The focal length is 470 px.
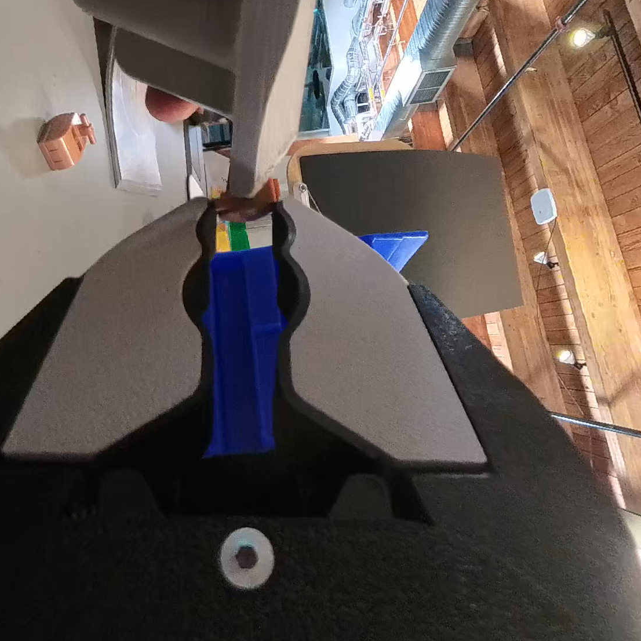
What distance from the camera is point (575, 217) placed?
3702 mm

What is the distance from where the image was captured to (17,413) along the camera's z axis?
65 millimetres

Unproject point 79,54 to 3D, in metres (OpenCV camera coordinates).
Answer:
(-0.142, -0.156, 0.231)

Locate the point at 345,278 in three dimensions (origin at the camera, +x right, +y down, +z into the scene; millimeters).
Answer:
(4, -10, 99)

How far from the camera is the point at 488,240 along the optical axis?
87.6cm

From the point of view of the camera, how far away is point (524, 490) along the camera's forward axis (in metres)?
0.071

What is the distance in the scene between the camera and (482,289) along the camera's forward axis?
860 mm

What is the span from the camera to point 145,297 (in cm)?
8.6

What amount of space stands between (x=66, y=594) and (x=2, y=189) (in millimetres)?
159

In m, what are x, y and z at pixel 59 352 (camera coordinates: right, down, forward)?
(-0.044, 0.005, 0.074)

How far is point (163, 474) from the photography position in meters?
0.075

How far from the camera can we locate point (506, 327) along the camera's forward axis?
4919 mm

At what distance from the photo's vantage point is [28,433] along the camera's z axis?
6.4cm
